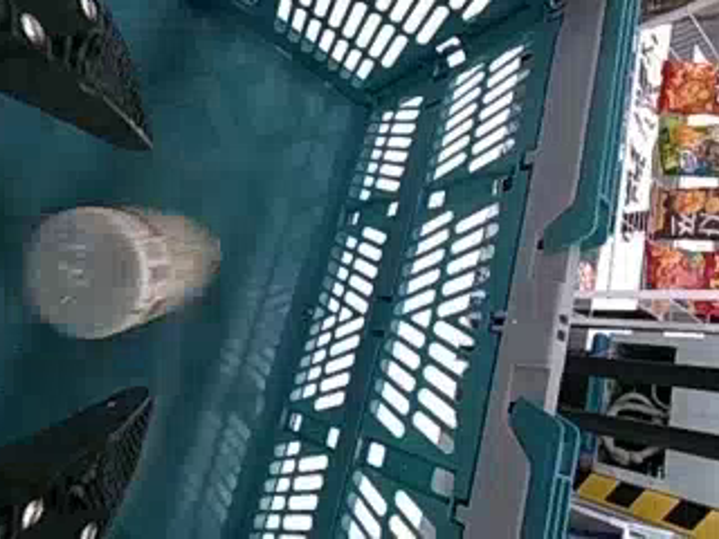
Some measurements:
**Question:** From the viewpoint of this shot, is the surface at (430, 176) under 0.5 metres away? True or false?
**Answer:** true

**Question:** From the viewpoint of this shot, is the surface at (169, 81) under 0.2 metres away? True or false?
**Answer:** false

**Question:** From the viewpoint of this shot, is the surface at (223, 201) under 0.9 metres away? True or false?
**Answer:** true

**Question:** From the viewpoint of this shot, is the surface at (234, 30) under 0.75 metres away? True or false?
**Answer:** true

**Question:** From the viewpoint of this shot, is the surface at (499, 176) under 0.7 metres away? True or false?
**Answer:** true

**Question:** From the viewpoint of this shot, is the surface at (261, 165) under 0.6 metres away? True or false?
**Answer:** true

